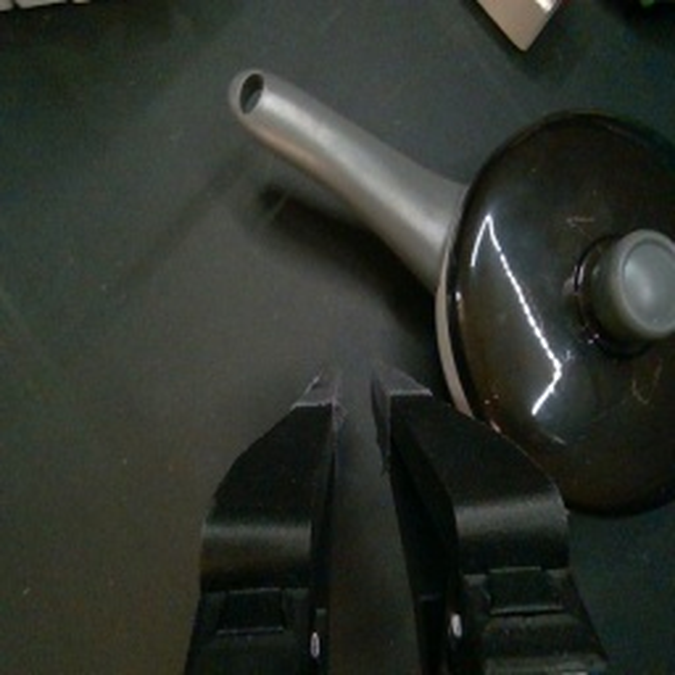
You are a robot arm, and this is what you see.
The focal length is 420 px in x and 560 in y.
Q1. Report the depth value at the surface at (x=32, y=48). Measure in meters. Roughly is fine. Answer in JSON.
A1. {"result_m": 0.18}

Q2. From the camera's point of view, which is nearer: the surface at (x=272, y=106) or the surface at (x=246, y=288)? Answer in JSON.
A2. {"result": "surface at (x=272, y=106)"}

Q3. How far does the surface at (x=228, y=272) sit from the surface at (x=249, y=40) in meters? Roughly is fine. Answer in JSON.
A3. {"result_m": 0.08}

Q4. What's the as-the-crow-flies distance from the surface at (x=246, y=288) to the surface at (x=54, y=533) in meters? Roughly is fine. Answer in JSON.
A4. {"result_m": 0.10}

Q5. How far from the camera would you say the surface at (x=249, y=40) is in meters? Roughly is fine. Answer in JSON.
A5. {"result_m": 0.19}

Q6. What distance separates the surface at (x=230, y=491) from the camera in meters? Roughly is fine. Answer in JSON.
A6. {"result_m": 0.08}

Q7. Depth estimate for the surface at (x=228, y=272), please. Measure in meters. Roughly is fine. Answer in JSON.
A7. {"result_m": 0.17}

Q8. So how far is the surface at (x=272, y=106) from the surface at (x=230, y=491) in meters? Roughly is fine. Answer in JSON.
A8. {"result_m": 0.11}

